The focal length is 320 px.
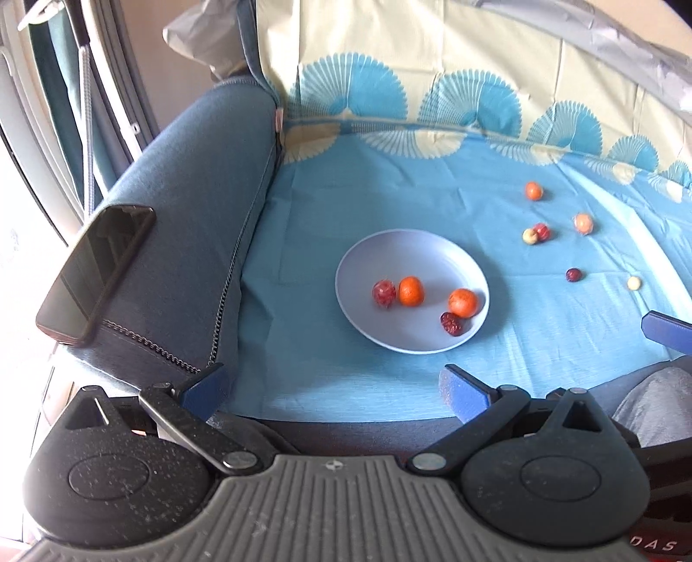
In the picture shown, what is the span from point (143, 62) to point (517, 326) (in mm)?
1160

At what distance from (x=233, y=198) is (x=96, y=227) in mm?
205

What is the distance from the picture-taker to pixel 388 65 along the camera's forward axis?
0.569 m

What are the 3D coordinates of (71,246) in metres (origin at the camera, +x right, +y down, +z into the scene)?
(-0.274, -0.043, 0.246)

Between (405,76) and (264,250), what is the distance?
0.494 m

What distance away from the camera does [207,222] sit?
0.358 m

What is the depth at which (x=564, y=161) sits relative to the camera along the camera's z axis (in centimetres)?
61.9

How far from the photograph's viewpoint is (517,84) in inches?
21.95

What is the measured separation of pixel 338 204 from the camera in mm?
536

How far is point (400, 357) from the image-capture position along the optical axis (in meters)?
0.357

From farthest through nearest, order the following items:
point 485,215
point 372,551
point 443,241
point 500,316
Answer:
point 485,215 → point 443,241 → point 500,316 → point 372,551

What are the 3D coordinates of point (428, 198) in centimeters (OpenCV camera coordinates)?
(16.2, -16.1, 54.2)

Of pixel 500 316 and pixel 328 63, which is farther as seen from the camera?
pixel 328 63

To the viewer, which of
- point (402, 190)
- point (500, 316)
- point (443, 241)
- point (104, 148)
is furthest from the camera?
point (104, 148)

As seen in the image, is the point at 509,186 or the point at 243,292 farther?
the point at 509,186

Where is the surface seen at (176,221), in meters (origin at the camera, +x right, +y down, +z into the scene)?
(-0.174, -0.073, 0.314)

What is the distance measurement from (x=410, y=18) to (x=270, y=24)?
29.9 cm

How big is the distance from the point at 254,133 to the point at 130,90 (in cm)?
58.7

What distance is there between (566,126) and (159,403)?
94.6cm

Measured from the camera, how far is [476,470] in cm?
5.4

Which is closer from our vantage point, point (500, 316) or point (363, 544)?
point (363, 544)

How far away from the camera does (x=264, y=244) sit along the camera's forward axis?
481mm

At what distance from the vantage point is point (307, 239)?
48.7 cm
